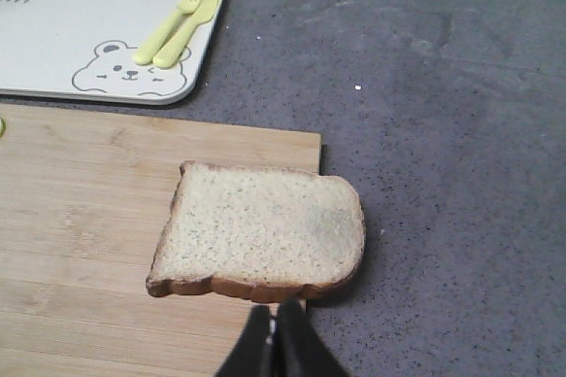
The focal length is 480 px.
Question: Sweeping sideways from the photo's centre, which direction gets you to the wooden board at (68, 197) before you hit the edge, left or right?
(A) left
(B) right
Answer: (A) left

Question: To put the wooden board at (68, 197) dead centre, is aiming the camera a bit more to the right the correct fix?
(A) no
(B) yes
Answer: (A) no

